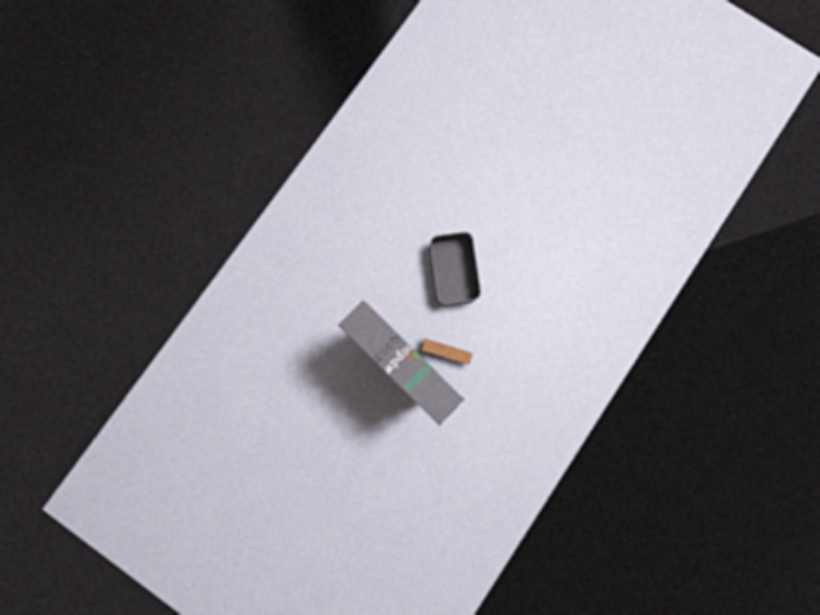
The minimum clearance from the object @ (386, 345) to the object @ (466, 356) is 7 millimetres.
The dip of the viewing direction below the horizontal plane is 84°.
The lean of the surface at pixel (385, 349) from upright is 90°.
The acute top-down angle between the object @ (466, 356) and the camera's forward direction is 74°.
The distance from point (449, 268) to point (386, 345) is 240 millimetres.
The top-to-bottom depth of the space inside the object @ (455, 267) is 35 millimetres.
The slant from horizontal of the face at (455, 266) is 0°.
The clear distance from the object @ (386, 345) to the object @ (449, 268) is 66 millimetres.
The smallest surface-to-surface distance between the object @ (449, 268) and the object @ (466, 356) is 47 millimetres.
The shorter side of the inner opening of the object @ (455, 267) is 53 millimetres.
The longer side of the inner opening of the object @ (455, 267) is 86 millimetres.
